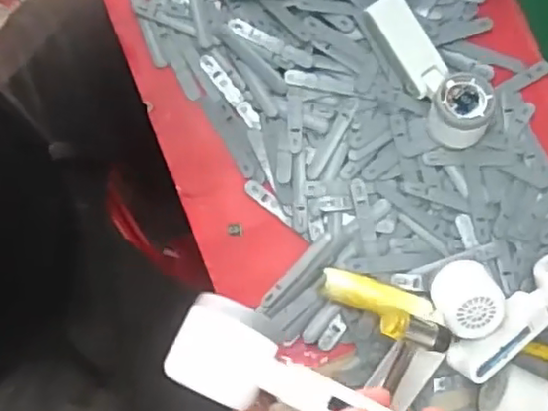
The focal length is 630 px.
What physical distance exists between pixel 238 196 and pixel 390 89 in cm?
19.5

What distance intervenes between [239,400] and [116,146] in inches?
19.36

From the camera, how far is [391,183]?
63.0cm

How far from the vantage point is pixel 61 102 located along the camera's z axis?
2.472 feet

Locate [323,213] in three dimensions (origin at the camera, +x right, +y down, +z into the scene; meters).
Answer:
(0.050, 0.007, 0.631)

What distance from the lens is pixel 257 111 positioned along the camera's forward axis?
63.8 cm

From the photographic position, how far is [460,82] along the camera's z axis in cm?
58.9

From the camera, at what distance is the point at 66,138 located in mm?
760

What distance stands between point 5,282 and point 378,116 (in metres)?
0.380

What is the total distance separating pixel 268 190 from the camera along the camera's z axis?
0.634 metres

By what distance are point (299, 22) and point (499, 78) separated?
0.720ft

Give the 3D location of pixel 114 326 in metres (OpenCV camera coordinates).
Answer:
(-0.179, 0.136, 0.729)

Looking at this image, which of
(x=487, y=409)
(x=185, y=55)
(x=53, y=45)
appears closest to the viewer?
(x=487, y=409)

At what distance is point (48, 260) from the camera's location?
0.629 meters

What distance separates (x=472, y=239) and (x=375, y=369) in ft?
0.509

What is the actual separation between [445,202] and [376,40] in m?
0.174

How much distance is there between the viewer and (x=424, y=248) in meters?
0.620

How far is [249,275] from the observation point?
0.693 meters

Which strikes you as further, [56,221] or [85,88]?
[85,88]

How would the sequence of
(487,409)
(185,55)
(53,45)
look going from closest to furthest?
(487,409), (185,55), (53,45)

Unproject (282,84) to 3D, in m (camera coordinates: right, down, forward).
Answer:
(0.009, -0.124, 0.639)

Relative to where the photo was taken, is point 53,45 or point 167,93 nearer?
point 167,93

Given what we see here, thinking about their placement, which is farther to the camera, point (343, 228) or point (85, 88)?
point (85, 88)
